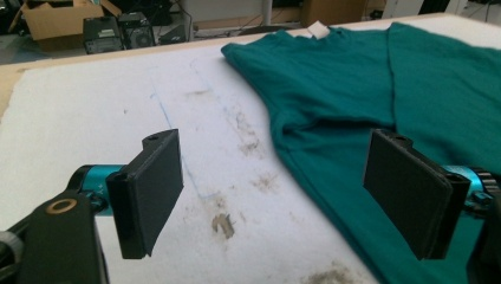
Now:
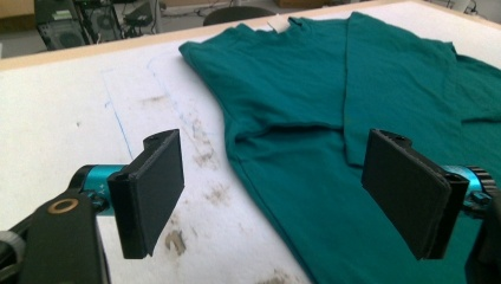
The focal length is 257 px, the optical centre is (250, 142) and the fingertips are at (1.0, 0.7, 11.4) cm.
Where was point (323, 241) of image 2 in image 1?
[386, 235]
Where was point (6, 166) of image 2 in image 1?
[58, 144]
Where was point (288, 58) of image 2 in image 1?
[330, 62]
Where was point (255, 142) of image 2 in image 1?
[302, 134]
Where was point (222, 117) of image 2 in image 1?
[266, 111]
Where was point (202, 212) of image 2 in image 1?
[250, 198]
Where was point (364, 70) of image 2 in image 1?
[411, 74]
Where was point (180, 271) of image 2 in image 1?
[229, 255]
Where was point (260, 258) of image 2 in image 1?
[315, 248]
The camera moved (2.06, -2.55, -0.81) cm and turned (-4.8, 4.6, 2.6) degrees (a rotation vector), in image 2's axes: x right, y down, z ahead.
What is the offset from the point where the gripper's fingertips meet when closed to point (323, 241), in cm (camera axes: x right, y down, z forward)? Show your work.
Same point in image 1: (386, 235)
Lens distortion: small
With the camera's turn undone = (386, 235) rotated by (4.8, -4.6, -2.6) degrees = (361, 203)
Disparity in x = 361 − 323 = 38 px
Pixels from centre = 361 − 250 = 111 px
Depth = (focal length × move right − pixels from centre × move ahead) / disparity = (257 × 2.06 − 111 × (-0.81)) / 38 = (529.42 − (-89.91)) / 38 = 619.33 / 38 = 16.3 cm
Right of the camera = (x − centre x) × depth / focal length = (323 − 250) × 16.3 / 257 = 4.6 cm
Down from the camera = (y − centre y) × depth / focal length = (241 − 142) × 16.3 / 257 = 6.3 cm
Offset = (right, down, depth) − fingertips = (4.6, 6.3, 16.3) − (1.0, 0.7, 11.4) = (3.6, 5.6, 4.9) cm
Between the fingers? no
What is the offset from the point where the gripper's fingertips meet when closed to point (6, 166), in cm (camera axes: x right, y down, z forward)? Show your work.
Same point in image 1: (58, 144)
Lens distortion: small
With the camera's turn undone = (58, 144) rotated by (4.8, -4.6, -2.6) degrees = (23, 132)
Disparity in y = 132 − 166 = -34 px
Pixels from centre = 132 − 142 = -10 px
Depth = (focal length × move down − pixels from centre × move ahead) / disparity = (257 × (-2.55) − (-10) × (-0.81)) / (-34) = (-655.35 − 8.1) / (-34) = -663.45 / (-34) = 19.5 cm
Right of the camera ≈ -18.7 cm
Down from the camera ≈ 1.8 cm
Offset = (right, down, depth) − fingertips = (-18.7, 1.8, 19.5) − (1.0, 0.7, 11.4) = (-19.7, 1.1, 8.1) cm
Between the fingers? no
